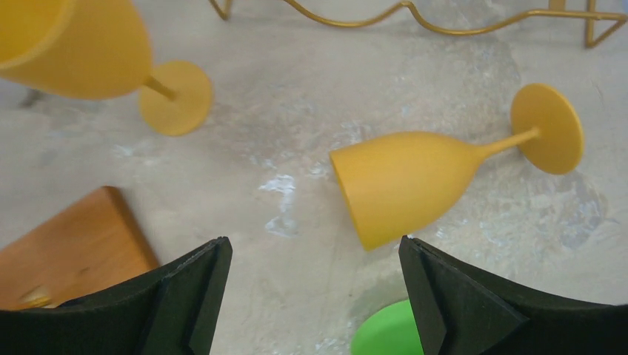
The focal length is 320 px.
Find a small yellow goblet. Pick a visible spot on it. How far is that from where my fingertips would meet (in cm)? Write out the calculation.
Where the fingertips would meet: pixel (315, 238), depth ≈ 14.8 cm
Small yellow goblet: pixel (406, 170), depth ≈ 21.8 cm
Ahead = object depth - fingertip depth = 21.8 - 14.8 = 7.0 cm
Right of the fingertips ≈ 6.1 cm
Down from the fingertips ≈ -3.4 cm
Total distance = √(ahead² + right² + down²) = √(7.0² + 6.1² + (-3.4)²) = 9.9 cm
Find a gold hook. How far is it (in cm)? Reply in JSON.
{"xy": [225, 14], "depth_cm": 31.0}
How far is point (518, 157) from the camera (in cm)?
28.7
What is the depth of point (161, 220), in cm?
30.2
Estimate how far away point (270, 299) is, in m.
0.291
